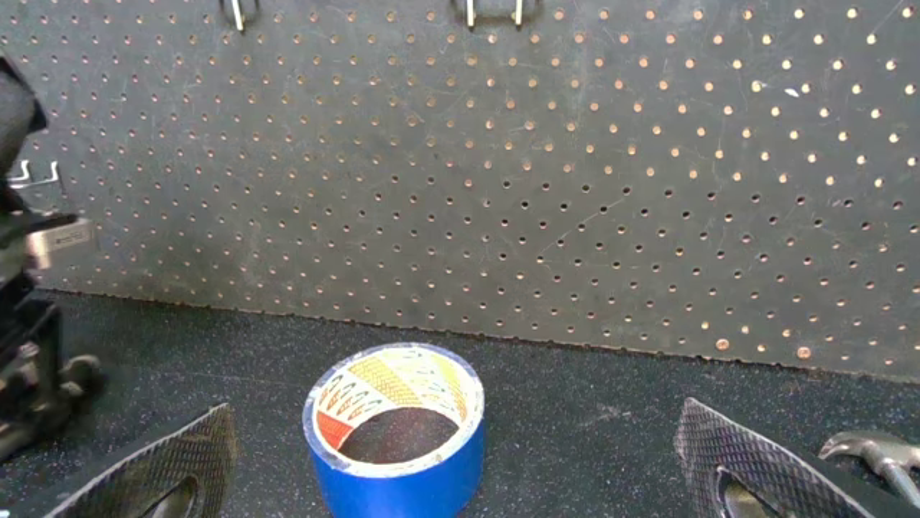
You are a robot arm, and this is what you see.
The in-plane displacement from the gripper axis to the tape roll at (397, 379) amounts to 0.039 metres left and 0.121 metres down.
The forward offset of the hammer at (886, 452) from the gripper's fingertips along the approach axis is 0.104 metres.
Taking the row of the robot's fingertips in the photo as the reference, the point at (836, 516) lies below it.
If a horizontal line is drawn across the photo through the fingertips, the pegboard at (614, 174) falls above it.
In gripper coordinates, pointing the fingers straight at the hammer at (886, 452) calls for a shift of 0.227 metres right and 0.134 metres down.
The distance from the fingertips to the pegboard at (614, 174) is 0.235 metres.
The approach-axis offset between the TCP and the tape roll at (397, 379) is 0.142 metres.
